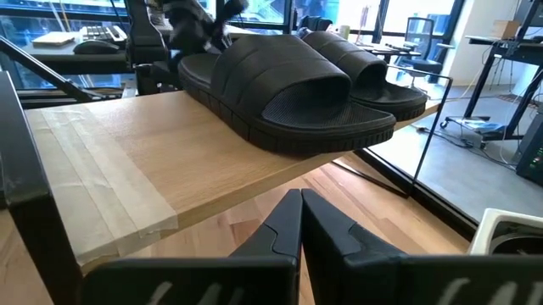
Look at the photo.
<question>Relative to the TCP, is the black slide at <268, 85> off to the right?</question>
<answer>Nope.</answer>
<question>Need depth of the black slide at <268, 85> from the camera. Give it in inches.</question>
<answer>Measured from the camera, the black slide at <268, 85> is 7.2 inches away.</answer>
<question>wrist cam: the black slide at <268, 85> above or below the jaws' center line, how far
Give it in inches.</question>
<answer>In the gripper frame, the vertical correction needed to align with the black slide at <268, 85> is 1.3 inches up.</answer>
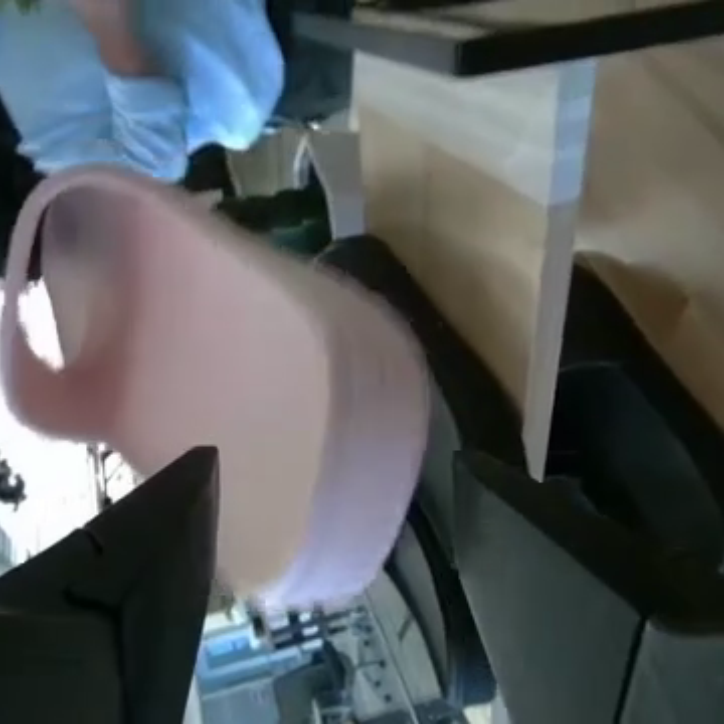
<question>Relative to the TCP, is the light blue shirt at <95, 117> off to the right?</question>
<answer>Nope.</answer>
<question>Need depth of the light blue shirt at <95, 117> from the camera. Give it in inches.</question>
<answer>Measured from the camera, the light blue shirt at <95, 117> is 12.7 inches away.</answer>
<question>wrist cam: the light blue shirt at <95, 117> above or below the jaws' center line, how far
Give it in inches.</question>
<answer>In the gripper frame, the vertical correction needed to align with the light blue shirt at <95, 117> is 2.4 inches up.</answer>
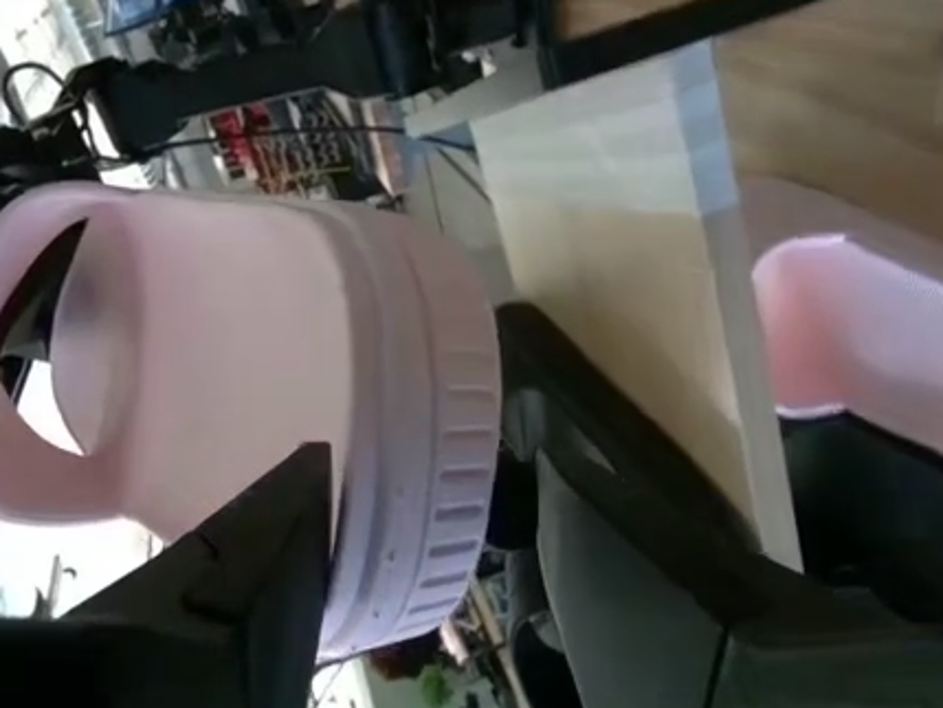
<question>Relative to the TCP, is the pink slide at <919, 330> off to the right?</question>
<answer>Yep.</answer>
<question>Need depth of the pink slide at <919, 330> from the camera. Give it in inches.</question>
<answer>Measured from the camera, the pink slide at <919, 330> is 11.3 inches away.</answer>
